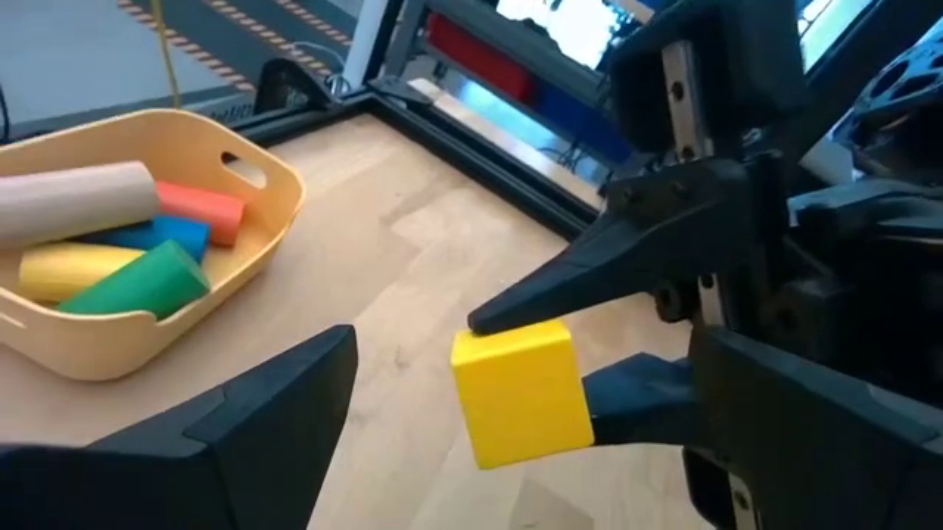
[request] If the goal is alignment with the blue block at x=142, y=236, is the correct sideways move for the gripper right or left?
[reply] left
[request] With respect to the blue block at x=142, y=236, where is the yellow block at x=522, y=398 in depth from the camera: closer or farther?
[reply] closer
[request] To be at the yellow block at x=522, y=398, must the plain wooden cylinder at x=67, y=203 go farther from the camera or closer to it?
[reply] closer
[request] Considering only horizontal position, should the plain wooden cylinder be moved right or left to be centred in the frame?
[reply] right
